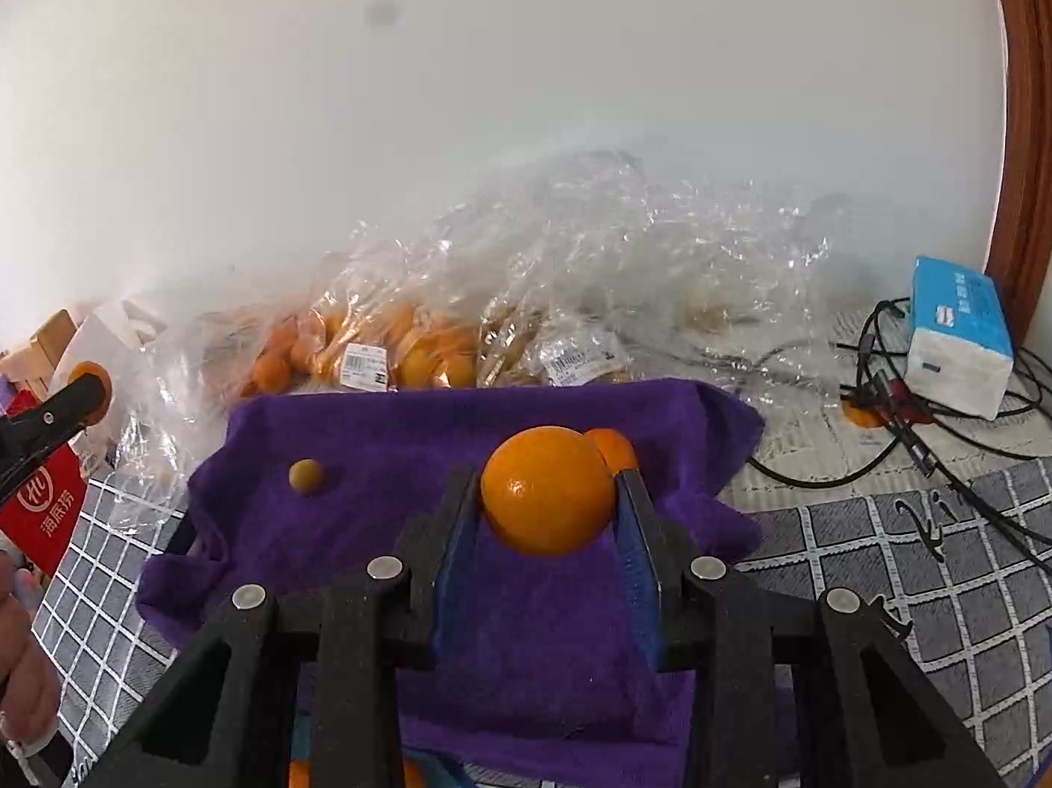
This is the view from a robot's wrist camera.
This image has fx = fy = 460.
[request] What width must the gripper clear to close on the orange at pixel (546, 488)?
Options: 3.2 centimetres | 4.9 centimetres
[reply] 3.2 centimetres
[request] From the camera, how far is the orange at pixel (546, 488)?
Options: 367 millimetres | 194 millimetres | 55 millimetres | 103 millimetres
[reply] 103 millimetres
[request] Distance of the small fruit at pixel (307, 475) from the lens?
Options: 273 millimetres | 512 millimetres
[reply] 273 millimetres
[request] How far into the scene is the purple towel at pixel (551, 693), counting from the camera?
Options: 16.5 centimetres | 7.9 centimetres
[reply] 16.5 centimetres
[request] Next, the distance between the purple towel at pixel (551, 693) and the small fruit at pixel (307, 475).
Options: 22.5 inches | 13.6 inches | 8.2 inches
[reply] 8.2 inches
